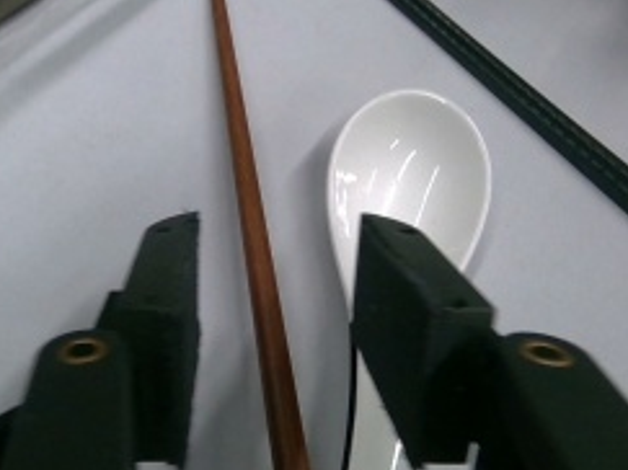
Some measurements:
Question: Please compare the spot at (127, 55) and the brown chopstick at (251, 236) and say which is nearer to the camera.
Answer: brown chopstick at (251, 236)

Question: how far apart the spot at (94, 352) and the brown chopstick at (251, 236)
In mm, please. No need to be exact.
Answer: 76

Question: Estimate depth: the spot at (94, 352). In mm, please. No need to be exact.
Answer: 66

